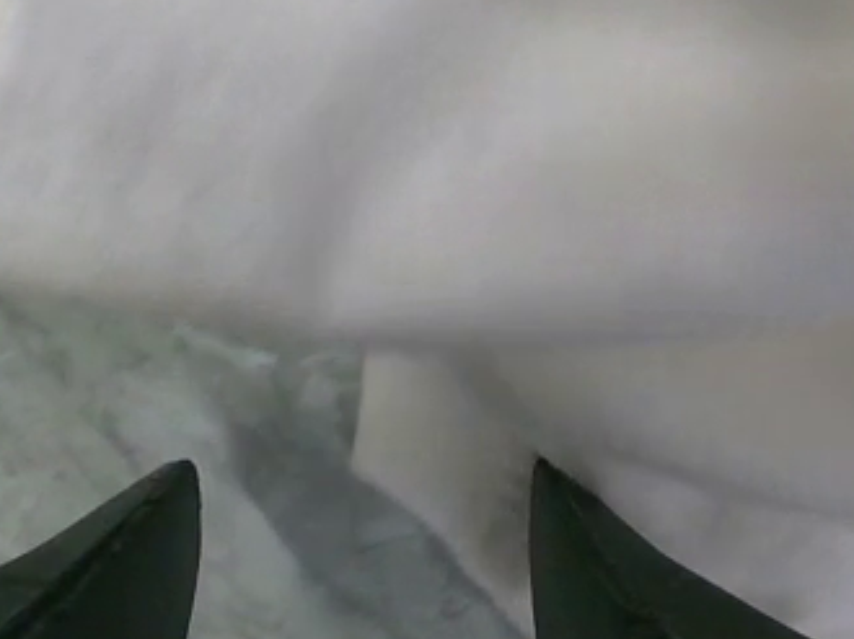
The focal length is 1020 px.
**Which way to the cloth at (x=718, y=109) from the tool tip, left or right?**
Right.

